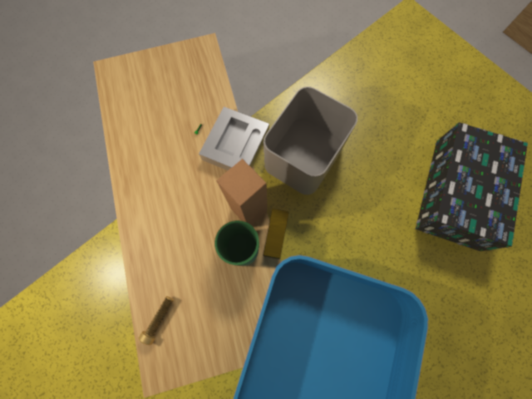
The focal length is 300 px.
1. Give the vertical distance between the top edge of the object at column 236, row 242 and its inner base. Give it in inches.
about 3.6 inches
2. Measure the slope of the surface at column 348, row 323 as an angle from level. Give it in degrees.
about 0 deg
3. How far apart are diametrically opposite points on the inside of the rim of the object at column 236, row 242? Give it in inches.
about 2.4 inches
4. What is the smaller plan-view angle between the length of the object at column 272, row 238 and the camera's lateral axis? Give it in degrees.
about 79 deg
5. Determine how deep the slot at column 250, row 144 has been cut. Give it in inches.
about 0.3 inches
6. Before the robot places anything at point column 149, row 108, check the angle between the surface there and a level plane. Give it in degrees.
about 0 deg
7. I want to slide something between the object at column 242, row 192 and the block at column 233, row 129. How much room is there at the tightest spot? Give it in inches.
about 1.2 inches
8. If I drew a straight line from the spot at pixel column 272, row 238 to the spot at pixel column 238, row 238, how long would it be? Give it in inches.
about 2.5 inches
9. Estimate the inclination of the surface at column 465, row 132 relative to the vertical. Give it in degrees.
about 90 deg
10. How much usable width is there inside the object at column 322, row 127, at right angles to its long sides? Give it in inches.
about 4.4 inches
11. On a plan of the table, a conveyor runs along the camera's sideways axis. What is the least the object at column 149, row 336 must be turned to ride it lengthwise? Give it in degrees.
about 62 deg
